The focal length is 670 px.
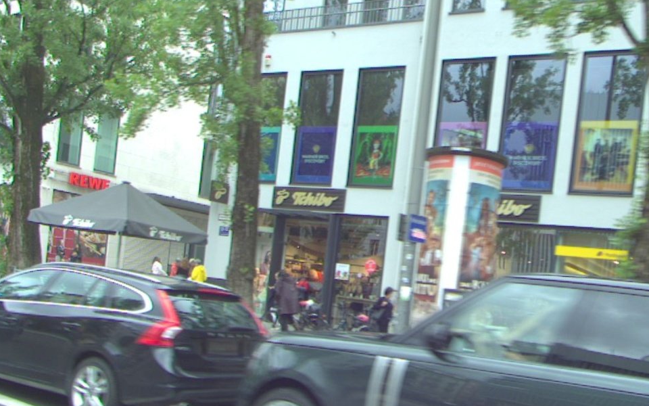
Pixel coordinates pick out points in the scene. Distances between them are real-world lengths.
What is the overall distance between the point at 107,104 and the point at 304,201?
6.17 meters

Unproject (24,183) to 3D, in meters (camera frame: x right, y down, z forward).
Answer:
(-7.41, -0.41, 17.70)

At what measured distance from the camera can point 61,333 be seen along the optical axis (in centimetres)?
665

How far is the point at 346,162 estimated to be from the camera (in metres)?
20.8

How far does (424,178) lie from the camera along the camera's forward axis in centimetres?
1074

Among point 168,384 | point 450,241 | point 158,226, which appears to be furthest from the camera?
point 158,226

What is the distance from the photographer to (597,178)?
646 inches

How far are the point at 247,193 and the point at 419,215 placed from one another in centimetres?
387

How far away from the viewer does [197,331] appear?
20.7 ft

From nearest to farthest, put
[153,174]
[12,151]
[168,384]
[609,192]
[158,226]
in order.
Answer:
[168,384] → [158,226] → [609,192] → [12,151] → [153,174]

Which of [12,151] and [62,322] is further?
[12,151]

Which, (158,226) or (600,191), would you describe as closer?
(158,226)

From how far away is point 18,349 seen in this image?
6.97 meters

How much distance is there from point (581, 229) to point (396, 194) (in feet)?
18.2

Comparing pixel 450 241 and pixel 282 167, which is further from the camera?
pixel 282 167

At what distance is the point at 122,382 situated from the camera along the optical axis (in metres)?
5.96

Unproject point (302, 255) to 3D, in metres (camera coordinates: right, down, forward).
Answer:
(-0.89, 2.15, 28.69)

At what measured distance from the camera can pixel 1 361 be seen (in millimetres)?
7097

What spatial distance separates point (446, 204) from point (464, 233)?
1.99ft

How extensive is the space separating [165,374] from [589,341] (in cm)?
382

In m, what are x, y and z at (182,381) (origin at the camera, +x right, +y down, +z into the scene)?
(-1.29, 1.57, 6.12)

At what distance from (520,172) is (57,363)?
45.0ft

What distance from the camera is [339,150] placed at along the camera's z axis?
827 inches
